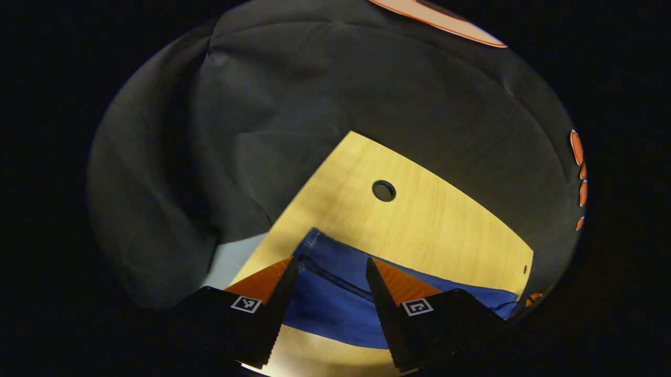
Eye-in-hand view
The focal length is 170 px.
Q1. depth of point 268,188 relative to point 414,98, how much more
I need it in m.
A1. 0.501 m

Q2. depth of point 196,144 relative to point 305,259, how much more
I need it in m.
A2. 0.135 m

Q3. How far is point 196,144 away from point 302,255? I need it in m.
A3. 0.519 m

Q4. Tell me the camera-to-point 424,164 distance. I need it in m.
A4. 0.437 m

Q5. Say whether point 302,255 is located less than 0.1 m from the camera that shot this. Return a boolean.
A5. false

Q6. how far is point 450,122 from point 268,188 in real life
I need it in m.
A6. 0.761 m

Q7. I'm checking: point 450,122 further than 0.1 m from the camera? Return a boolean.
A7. true

